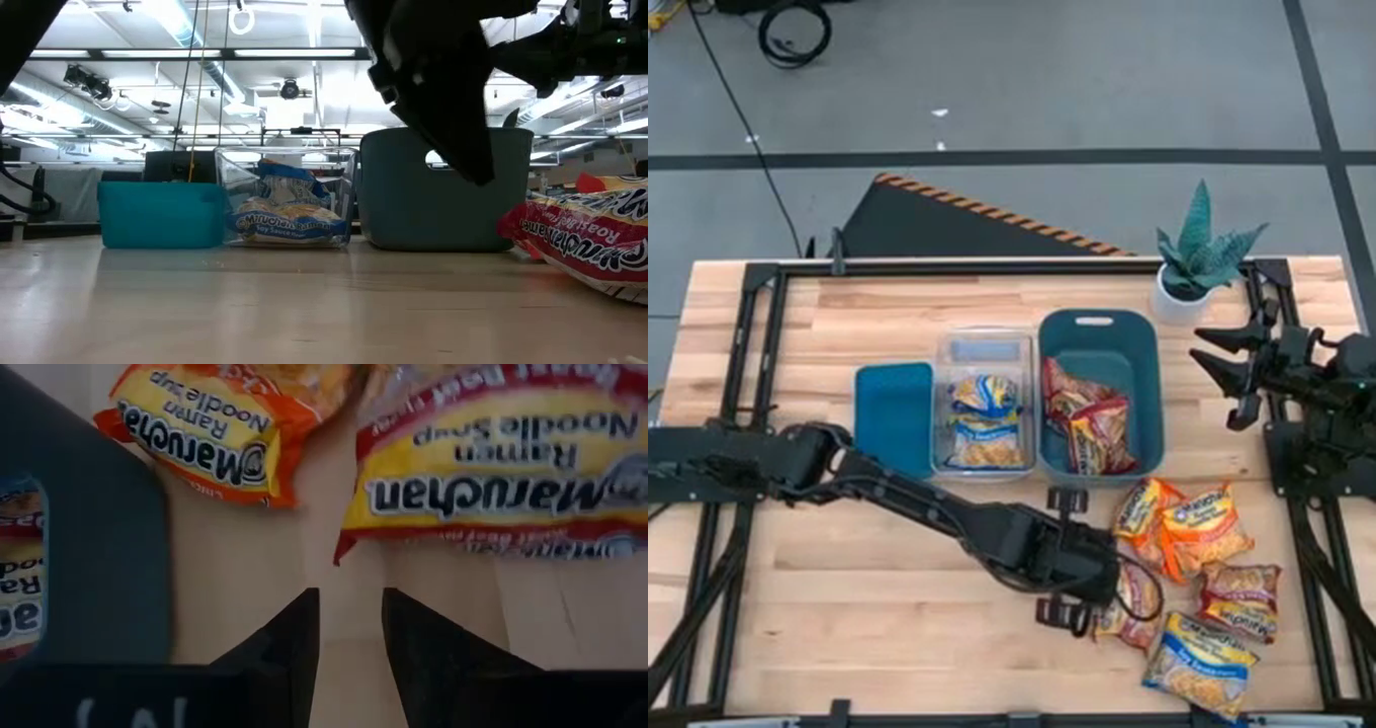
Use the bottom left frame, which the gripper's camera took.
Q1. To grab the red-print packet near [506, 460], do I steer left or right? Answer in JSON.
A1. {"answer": "right"}

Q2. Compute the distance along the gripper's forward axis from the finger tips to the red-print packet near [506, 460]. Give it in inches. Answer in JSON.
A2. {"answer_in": 0.8}

